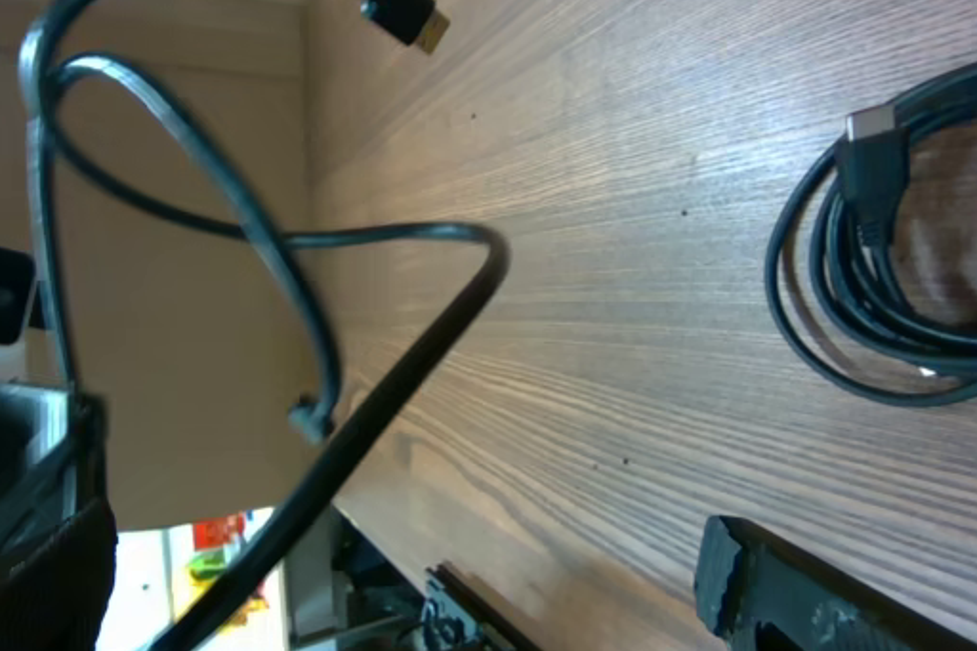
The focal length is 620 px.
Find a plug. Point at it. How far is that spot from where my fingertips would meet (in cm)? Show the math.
Where the fingertips would meet: pixel (414, 544), depth ~ 9.5 cm
Plug: pixel (873, 147), depth ~ 21.5 cm
Ahead = object depth - fingertip depth = 21.5 - 9.5 = 12.0 cm
Right of the fingertips ~ 16.1 cm
Down from the fingertips ~ -9.4 cm
Total distance = sqrt(ahead**2 + right**2 + down**2) = sqrt(12.0**2 + 16.1**2 + (-9.4)**2) = 22.2 cm
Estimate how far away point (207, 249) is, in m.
0.919
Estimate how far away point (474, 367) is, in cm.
55.6
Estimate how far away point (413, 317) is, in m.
0.667
